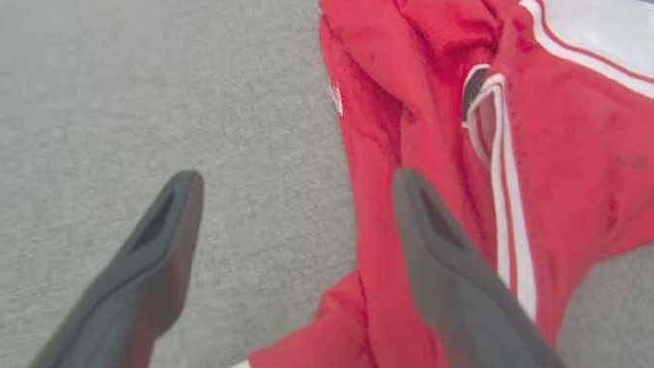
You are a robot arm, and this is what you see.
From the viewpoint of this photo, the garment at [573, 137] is 0.207 meters away.
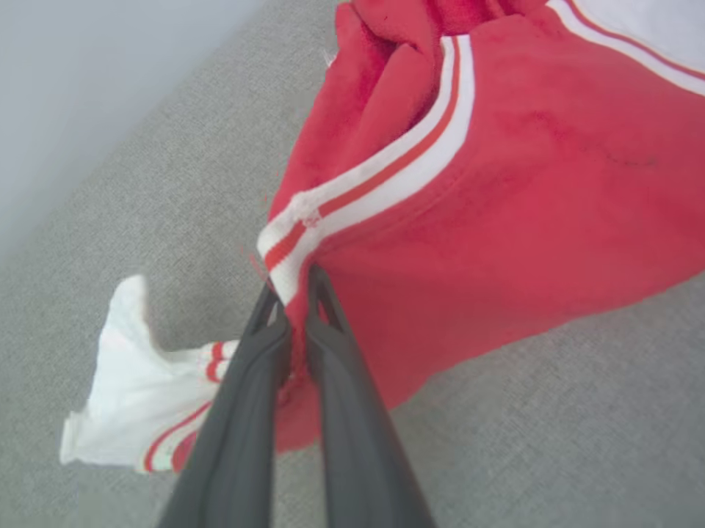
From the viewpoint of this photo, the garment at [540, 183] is 0.183 meters away.
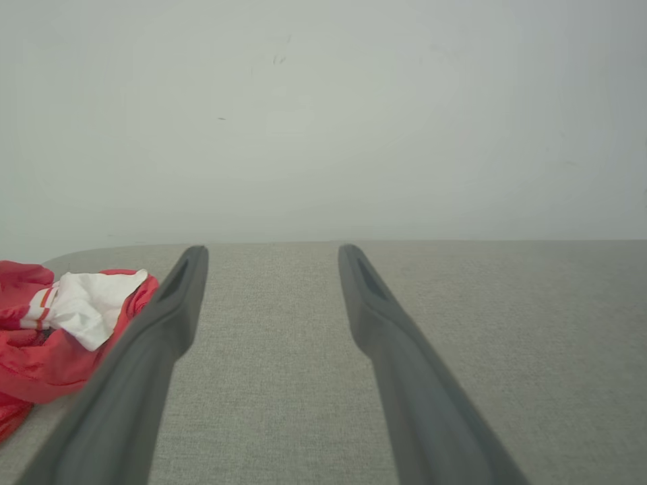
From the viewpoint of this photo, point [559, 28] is 0.561 meters away.
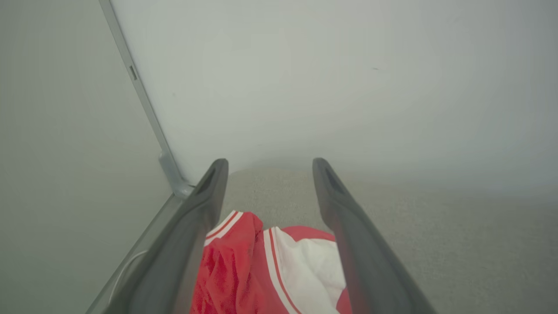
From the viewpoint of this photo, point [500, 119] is 0.401 meters away.
